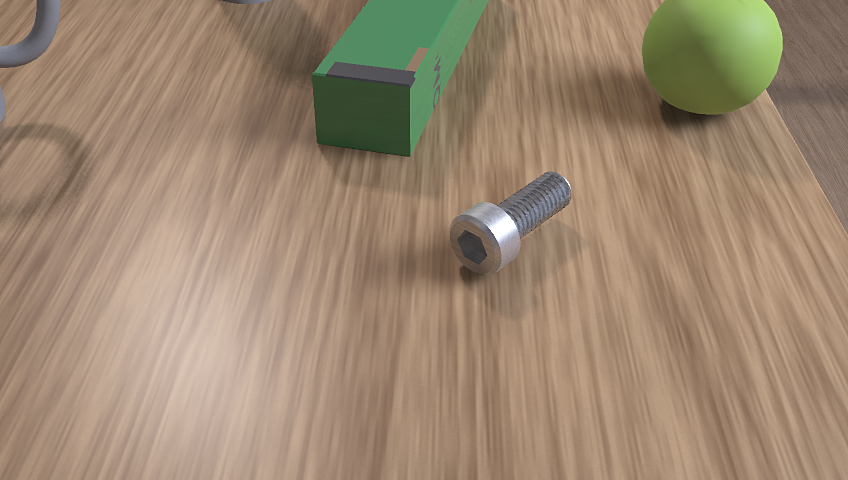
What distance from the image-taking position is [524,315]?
0.32 m

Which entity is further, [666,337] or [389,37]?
[389,37]

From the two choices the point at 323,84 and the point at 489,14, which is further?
the point at 489,14

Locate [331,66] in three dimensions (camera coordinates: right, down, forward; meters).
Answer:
(-0.040, -0.075, 0.391)

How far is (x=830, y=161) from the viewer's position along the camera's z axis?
1.76 m

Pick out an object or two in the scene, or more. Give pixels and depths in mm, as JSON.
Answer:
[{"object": "bolt", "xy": [505, 223], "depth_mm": 324}]

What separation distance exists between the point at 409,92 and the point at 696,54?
0.13 m

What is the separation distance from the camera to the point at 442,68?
437mm

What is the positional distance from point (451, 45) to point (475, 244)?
0.491ft

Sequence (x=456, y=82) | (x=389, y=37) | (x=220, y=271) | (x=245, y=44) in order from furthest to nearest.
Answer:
(x=245, y=44) > (x=456, y=82) > (x=389, y=37) > (x=220, y=271)

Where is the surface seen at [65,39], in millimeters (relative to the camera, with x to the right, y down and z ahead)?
(-194, -109, 493)

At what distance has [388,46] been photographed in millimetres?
407

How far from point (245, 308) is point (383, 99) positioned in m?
0.12

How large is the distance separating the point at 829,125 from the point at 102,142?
176.8cm

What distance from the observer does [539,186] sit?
34.9 cm

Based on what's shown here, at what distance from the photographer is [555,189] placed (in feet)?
1.15

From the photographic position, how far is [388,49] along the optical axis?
0.41 m

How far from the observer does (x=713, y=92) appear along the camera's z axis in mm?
404
